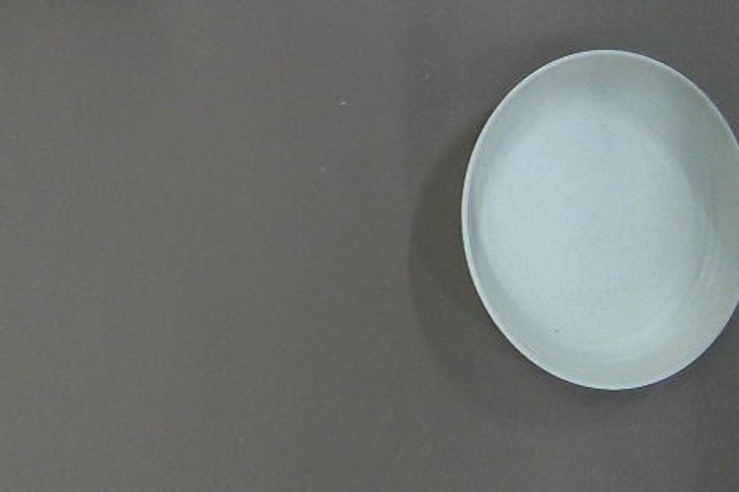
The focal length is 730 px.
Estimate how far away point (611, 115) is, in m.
0.459
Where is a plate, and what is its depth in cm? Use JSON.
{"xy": [609, 220], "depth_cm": 45.6}
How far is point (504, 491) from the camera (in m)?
0.426
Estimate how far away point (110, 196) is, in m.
0.378
